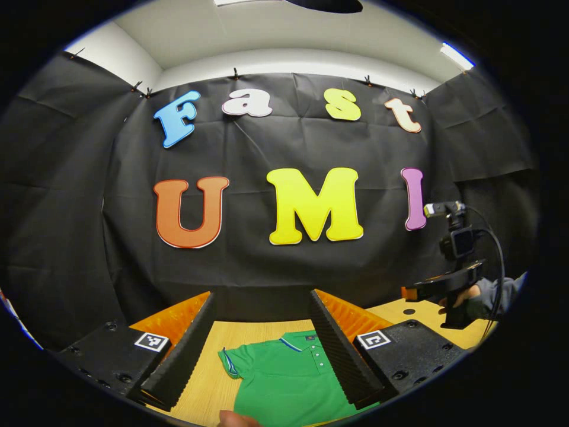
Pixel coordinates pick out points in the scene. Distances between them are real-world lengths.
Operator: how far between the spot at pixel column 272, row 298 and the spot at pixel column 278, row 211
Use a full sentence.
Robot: The Euclidean distance from the spot at pixel column 272, row 298 to the spot at pixel column 278, row 211 measures 348 millimeters.
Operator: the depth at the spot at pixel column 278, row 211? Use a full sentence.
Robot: In this image, the depth of the spot at pixel column 278, row 211 is roughly 649 millimeters.
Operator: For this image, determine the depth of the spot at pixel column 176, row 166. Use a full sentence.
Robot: Relative to the camera, the spot at pixel column 176, row 166 sits at a depth of 658 millimeters.
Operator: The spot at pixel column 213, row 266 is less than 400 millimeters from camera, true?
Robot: nope
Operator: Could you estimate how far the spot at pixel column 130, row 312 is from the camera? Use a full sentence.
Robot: From where the picture was taken, the spot at pixel column 130, row 312 is about 494 millimeters away.
